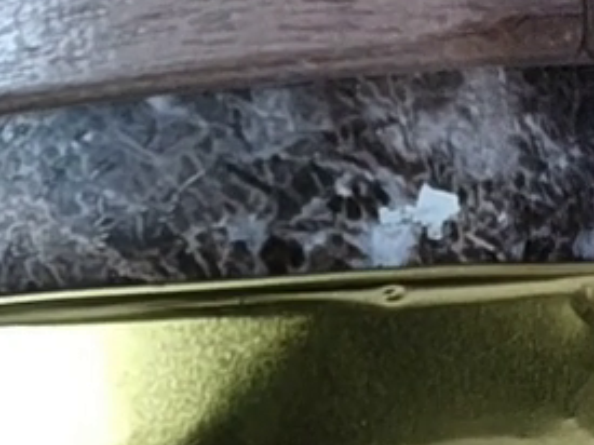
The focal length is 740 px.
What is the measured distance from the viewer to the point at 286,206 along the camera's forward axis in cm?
10.2

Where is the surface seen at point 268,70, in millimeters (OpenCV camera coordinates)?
(-3, -15, 73)

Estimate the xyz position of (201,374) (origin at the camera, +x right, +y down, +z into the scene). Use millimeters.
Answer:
(-13, 22, 102)

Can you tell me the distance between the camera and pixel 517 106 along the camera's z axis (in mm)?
100

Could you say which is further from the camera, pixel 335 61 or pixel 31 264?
pixel 31 264

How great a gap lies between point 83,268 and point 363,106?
0.149ft

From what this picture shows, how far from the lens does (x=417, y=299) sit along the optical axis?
0.102 m

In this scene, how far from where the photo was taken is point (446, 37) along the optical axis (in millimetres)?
72

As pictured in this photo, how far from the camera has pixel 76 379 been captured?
102 millimetres

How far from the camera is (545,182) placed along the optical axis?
102 millimetres

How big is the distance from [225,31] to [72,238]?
0.145 ft

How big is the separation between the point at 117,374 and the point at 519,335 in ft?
0.191

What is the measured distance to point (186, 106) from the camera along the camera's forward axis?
9.9cm

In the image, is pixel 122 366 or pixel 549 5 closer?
pixel 549 5

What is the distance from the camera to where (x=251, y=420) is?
0.104 metres

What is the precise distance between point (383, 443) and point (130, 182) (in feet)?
0.173

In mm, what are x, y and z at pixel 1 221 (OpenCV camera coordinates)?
(-42, 0, 100)

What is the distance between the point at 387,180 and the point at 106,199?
39mm

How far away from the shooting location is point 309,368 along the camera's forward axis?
0.103 metres

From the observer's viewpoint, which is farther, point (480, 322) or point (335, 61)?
point (480, 322)

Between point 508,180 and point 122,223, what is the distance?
0.179ft
